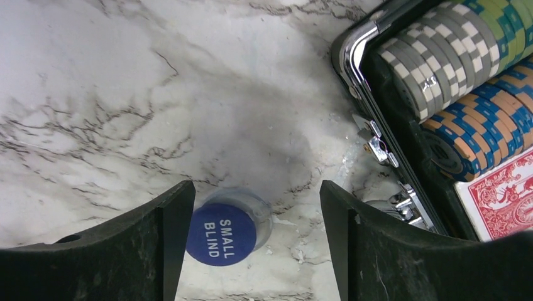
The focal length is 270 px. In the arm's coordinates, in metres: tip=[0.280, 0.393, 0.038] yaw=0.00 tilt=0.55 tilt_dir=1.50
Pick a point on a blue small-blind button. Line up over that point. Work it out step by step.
Blue small-blind button: pixel (222, 235)
Where the gripper would land: (258, 172)
Gap right in the picture ~ -0.024 m
Gap up in the picture ~ -0.039 m
Picture right, in the arm's axes = (cos(yaw), sin(yaw)) = (cos(0.00), sin(0.00)) = (1.000, 0.000)
Picture up, in the arm's axes = (-sin(yaw), cos(yaw)) = (0.000, 1.000)
Move = gap right * picture right + gap up * picture up = -0.024 * (1.000, 0.000) + (-0.039) * (0.000, 1.000) = (-0.024, -0.039) m
Goal = tip + move = (0.280, 0.393) + (-0.024, -0.039) = (0.256, 0.354) m
Length of the move = sqrt((-0.024)**2 + (-0.039)**2) = 0.046 m
Lined up before moving (within 0.02 m)? 0.046 >= 0.02, so no
